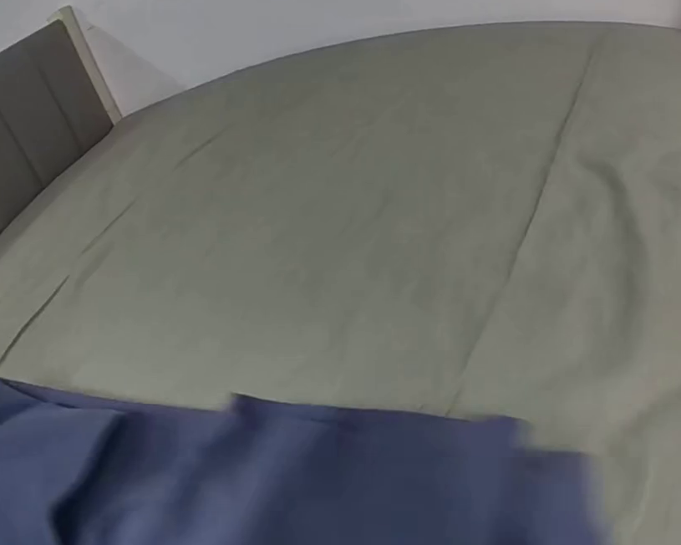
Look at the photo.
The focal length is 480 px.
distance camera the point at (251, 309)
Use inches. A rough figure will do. About 13in.
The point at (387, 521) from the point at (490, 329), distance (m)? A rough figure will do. About 0.12m, straight-line.
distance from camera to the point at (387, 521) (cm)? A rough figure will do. It's 18cm away.
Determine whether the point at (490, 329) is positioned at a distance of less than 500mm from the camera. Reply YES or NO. YES.
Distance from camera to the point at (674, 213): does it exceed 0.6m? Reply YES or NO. NO.
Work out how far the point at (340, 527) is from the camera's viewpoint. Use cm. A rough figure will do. The depth is 18cm.
